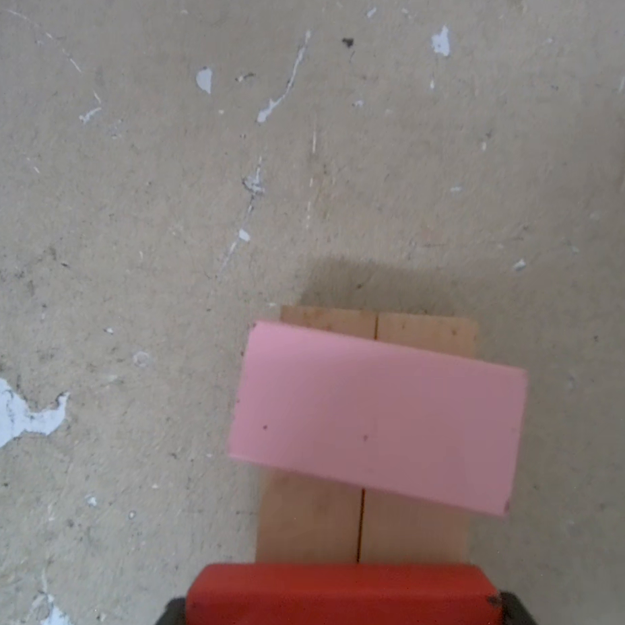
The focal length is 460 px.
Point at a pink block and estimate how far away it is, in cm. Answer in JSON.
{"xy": [368, 413], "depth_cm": 9.7}
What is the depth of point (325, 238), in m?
0.13
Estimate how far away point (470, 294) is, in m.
0.13
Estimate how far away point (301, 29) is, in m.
0.14
